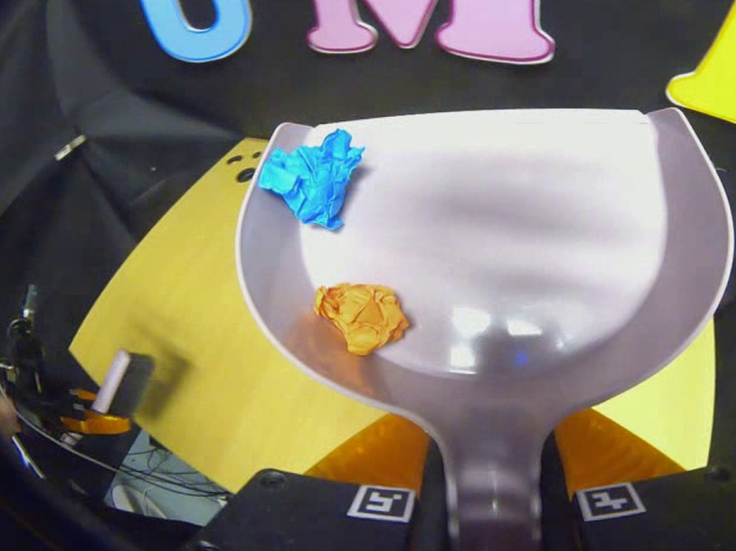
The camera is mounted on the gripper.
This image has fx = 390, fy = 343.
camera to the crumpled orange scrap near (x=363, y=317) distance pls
Approximately 15.7 cm.
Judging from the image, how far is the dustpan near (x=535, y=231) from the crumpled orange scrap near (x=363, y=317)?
Around 8.4 cm, point to point.
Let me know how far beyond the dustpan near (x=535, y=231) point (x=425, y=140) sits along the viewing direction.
Around 2.4 cm deeper.
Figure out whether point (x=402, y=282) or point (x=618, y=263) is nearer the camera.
Point (x=618, y=263) is nearer.
